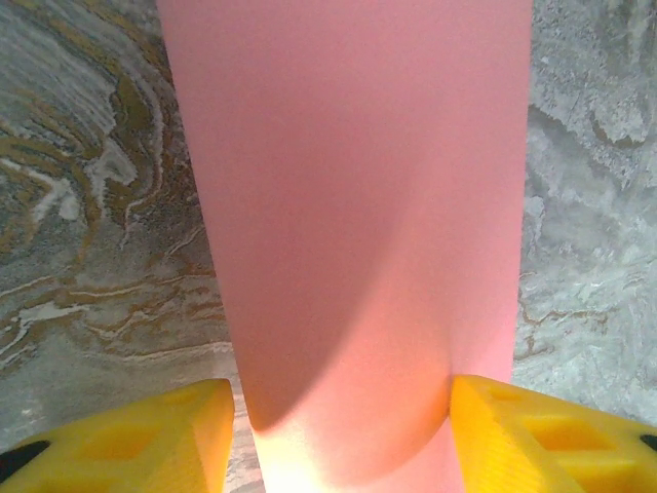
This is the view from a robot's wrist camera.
Prompt: Is it more than 40 mm from the camera to the spot at (309, 201)?
Response: Yes

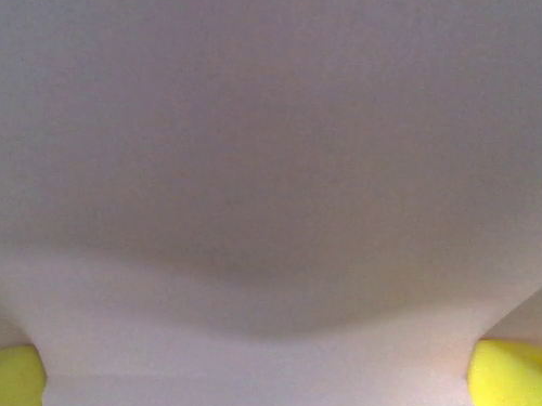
Prompt: Is it more than 160 mm from the camera to the spot at (439, 336)?
Response: No

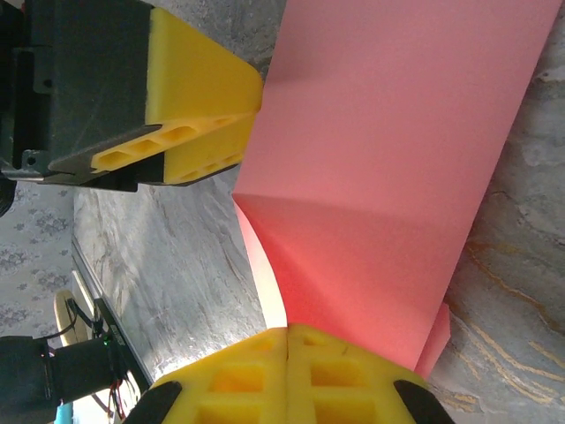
Prompt: Is it more than 50 mm from the camera to the spot at (529, 261)?
Response: Yes

